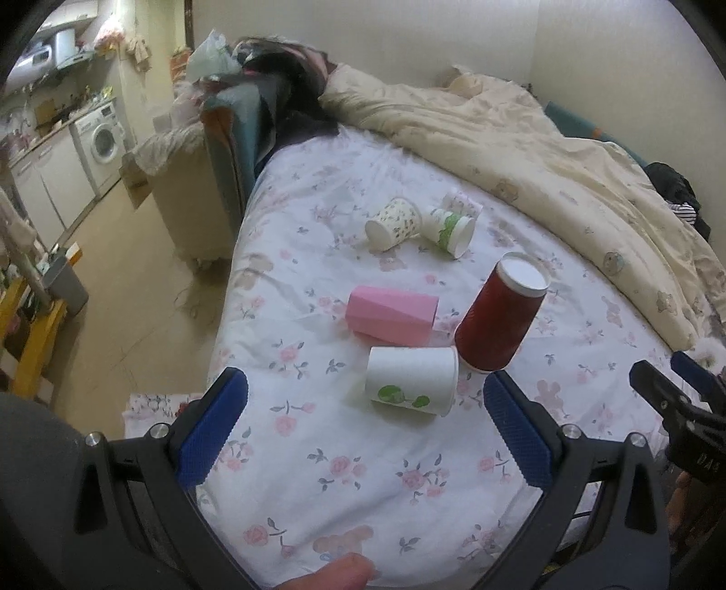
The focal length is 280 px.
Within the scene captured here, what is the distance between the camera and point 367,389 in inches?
9.70

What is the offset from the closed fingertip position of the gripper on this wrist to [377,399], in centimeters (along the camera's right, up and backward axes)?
(1.2, -6.6, -11.8)

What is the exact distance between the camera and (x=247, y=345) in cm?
29.0

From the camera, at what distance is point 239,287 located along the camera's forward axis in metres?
0.35

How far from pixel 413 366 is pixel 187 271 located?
112.3 centimetres

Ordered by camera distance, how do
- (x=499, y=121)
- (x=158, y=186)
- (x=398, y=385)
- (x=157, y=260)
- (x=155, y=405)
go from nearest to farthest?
1. (x=398, y=385)
2. (x=155, y=405)
3. (x=158, y=186)
4. (x=499, y=121)
5. (x=157, y=260)

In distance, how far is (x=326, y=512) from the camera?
0.608ft

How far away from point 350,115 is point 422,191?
520mm

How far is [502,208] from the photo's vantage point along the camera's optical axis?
54.5 cm

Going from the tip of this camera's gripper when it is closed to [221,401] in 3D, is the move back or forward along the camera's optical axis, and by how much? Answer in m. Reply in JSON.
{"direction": "back", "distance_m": 0.045}

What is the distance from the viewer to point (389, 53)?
1.14 metres

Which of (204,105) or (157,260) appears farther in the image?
(157,260)

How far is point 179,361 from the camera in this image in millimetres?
764

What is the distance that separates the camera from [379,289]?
0.32 meters

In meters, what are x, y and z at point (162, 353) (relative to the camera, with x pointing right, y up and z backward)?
(-0.705, -0.215, -0.773)

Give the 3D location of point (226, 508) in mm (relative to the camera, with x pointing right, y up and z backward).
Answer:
(-124, -195, -171)

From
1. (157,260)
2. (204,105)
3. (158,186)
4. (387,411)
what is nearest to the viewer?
(387,411)

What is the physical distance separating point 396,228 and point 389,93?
3.335 ft

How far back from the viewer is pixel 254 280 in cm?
35.4

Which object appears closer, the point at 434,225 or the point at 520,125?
the point at 434,225

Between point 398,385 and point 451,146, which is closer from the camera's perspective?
point 398,385

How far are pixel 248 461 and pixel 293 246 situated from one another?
11.96 inches

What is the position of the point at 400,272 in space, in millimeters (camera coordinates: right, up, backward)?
(52, 27, -405)

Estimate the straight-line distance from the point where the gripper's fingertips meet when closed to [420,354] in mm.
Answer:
134

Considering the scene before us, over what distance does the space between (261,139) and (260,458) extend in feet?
2.01

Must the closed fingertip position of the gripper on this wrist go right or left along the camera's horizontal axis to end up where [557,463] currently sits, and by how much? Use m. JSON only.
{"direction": "right", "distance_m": 0.054}

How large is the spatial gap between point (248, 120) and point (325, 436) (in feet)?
1.83
